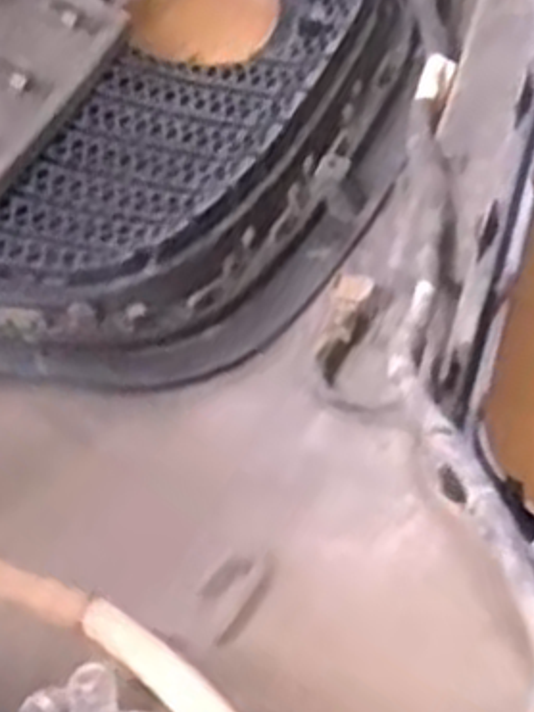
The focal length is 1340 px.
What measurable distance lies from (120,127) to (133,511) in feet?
1.003

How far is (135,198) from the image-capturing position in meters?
0.862

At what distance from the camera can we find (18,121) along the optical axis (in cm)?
87.1

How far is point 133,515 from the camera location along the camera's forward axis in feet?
2.360

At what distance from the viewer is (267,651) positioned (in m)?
0.658

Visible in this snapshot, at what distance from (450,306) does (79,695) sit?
0.482m

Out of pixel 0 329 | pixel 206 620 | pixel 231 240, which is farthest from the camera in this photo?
pixel 231 240

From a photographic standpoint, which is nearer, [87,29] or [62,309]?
[62,309]

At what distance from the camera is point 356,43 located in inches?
39.65

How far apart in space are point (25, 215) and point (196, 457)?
0.631 ft

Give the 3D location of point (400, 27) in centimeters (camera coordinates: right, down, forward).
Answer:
(10.3, -25.4, 104.7)

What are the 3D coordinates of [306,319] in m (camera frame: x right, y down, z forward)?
(0.025, -0.024, 0.875)

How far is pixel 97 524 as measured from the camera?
705mm

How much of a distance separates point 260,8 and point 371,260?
264 millimetres

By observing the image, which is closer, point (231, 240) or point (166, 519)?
point (166, 519)

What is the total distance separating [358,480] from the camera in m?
0.765

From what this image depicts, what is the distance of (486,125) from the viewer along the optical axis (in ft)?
3.175

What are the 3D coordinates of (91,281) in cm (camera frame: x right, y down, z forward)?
(-10.7, -4.5, 81.1)

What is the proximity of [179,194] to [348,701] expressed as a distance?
363 mm

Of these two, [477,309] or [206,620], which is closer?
[206,620]

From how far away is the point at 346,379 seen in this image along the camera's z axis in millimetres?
841

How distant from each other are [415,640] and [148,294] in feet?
0.901

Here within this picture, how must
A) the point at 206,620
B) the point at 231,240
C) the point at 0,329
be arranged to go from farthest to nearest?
the point at 231,240 > the point at 0,329 > the point at 206,620
